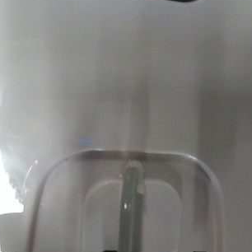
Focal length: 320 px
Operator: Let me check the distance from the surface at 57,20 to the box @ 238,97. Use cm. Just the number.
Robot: 9.0
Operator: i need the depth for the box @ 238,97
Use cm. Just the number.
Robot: 15.4
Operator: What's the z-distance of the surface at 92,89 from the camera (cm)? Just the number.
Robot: 14.8
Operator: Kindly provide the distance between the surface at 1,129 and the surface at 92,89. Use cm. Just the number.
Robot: 4.2
